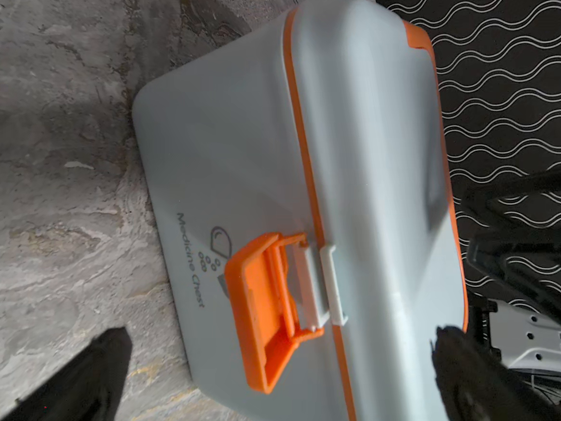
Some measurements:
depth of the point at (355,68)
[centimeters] 11.7 cm or so.
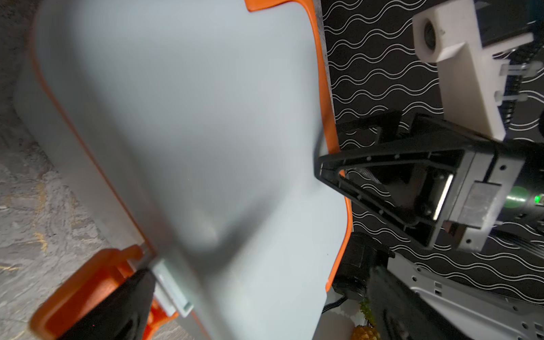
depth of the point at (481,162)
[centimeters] 14.0 cm or so.
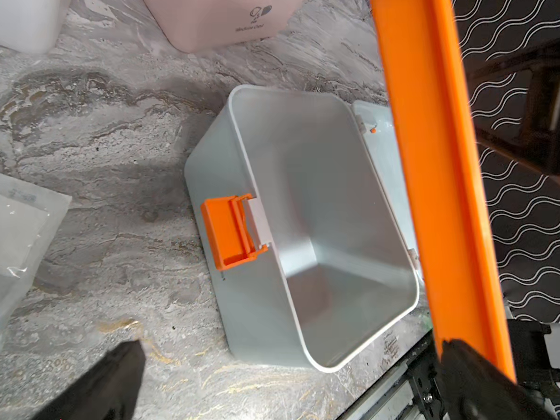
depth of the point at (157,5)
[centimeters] 36.4 cm or so.
